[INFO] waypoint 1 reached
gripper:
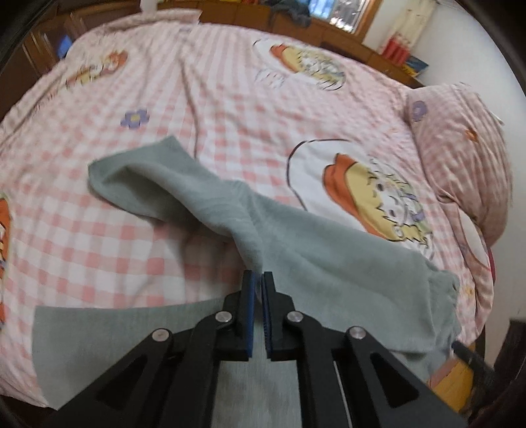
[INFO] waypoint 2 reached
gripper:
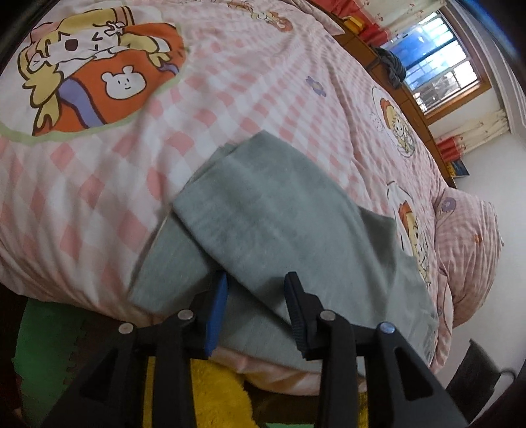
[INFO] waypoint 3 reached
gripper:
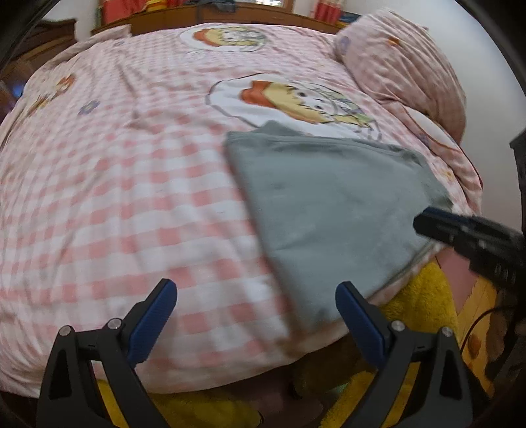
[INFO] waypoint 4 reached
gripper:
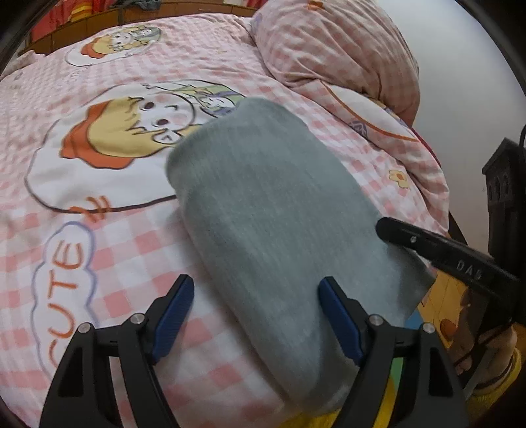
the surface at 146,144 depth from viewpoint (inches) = 6.9
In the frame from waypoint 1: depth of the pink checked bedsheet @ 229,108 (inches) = 12.5
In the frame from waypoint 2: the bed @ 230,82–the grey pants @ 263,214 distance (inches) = 6.0
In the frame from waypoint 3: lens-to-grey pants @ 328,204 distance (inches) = 7.3
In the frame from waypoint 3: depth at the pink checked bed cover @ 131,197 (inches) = 6.4
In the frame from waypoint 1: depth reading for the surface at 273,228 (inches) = 8.2
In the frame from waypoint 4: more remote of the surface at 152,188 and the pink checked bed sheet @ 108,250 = surface at 152,188
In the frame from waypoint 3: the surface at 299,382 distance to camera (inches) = 13.6
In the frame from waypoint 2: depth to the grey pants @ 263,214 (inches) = 5.3
